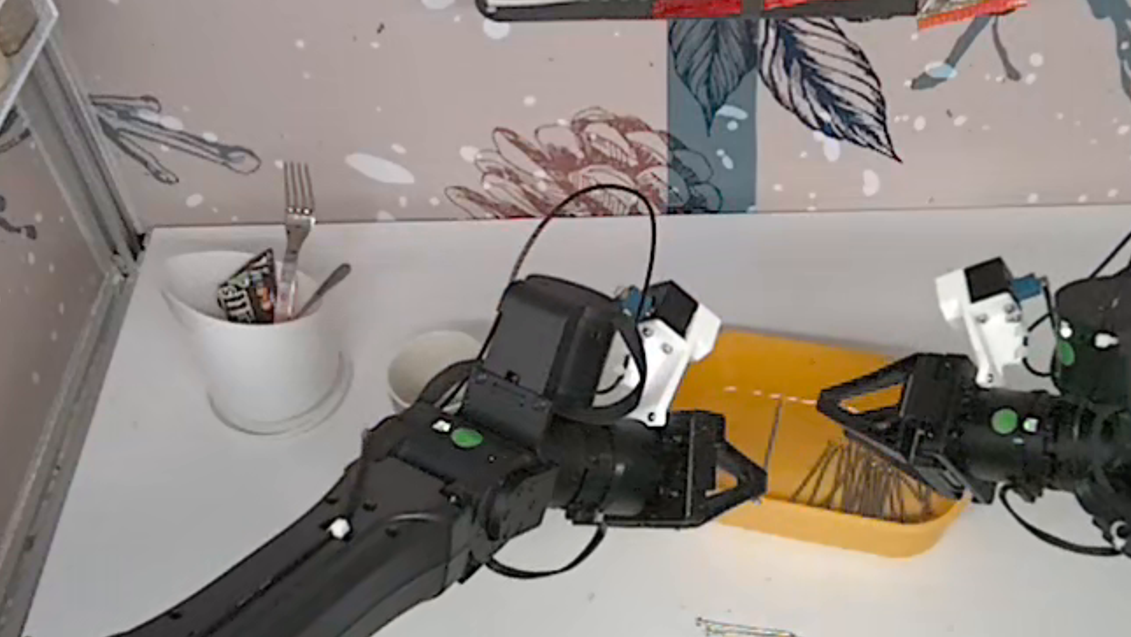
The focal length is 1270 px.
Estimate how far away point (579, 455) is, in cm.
70.9
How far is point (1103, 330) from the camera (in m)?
0.685
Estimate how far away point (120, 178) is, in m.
1.237
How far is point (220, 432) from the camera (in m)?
1.089
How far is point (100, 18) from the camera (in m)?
1.102
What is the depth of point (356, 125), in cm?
120.2
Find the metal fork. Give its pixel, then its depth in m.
(293, 181), 1.073 m
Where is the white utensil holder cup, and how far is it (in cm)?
(265, 371), 102.1 cm
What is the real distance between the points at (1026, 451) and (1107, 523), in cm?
7.8
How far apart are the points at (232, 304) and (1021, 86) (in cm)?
73.8
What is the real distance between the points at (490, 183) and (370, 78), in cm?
15.9
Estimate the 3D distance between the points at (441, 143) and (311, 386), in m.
0.291
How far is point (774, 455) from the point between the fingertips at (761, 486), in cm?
2.8
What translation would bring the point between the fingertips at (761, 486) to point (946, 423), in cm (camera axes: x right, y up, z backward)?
10.2, 4.6, 7.5
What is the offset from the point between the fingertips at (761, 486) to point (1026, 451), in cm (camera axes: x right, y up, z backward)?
14.9, 3.0, 7.6
